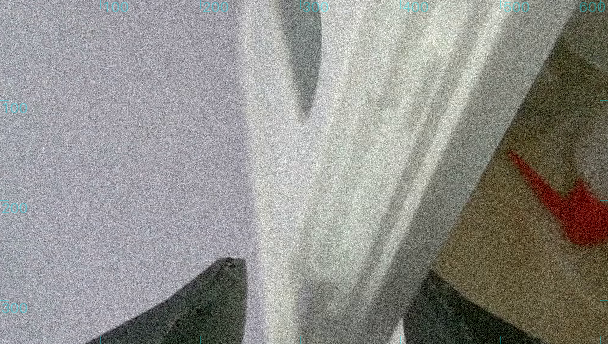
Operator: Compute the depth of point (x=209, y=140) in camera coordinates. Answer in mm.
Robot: Approximately 492 millimeters.
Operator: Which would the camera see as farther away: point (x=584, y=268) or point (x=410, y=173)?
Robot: Point (x=584, y=268) is farther.
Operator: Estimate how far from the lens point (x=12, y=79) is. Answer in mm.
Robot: I'd estimate 432 millimeters.
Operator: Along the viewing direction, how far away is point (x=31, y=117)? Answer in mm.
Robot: About 442 millimeters.
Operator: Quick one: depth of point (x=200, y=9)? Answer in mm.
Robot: Its depth is about 466 millimeters.
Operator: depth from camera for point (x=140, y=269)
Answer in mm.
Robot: That's 496 millimeters.
